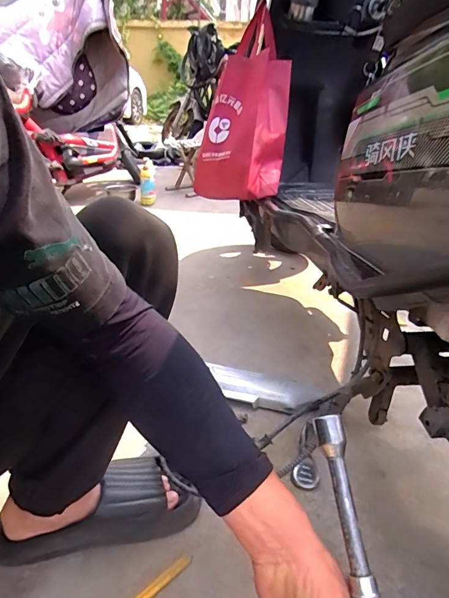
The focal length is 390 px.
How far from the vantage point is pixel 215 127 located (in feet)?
3.151

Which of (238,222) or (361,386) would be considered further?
(238,222)

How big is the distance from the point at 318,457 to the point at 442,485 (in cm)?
21.0

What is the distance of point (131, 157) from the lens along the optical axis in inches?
90.08

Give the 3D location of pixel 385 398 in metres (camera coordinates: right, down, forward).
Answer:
(0.275, 0.171, 0.675)

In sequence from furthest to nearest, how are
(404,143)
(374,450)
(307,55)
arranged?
(307,55) → (374,450) → (404,143)

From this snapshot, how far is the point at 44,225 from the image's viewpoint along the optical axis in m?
0.260

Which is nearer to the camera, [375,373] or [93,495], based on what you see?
[93,495]

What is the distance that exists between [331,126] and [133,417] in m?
0.989

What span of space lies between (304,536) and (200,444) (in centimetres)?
11.2

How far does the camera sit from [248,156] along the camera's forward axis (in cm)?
88.5

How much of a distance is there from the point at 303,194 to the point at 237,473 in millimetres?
835

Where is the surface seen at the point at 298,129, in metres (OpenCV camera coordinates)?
(0.195, -0.447, 1.044)

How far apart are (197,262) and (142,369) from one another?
1124 mm

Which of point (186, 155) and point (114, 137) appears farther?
point (186, 155)

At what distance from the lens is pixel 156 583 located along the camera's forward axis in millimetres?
492

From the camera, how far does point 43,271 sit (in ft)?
0.870

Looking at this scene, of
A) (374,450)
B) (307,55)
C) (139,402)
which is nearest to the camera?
(139,402)

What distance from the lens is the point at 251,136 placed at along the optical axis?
0.893 meters

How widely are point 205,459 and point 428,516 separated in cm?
47.1

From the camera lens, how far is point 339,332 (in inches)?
41.76

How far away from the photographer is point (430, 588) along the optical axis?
0.511 metres

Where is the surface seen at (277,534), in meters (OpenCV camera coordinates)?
(0.044, 0.194, 0.324)
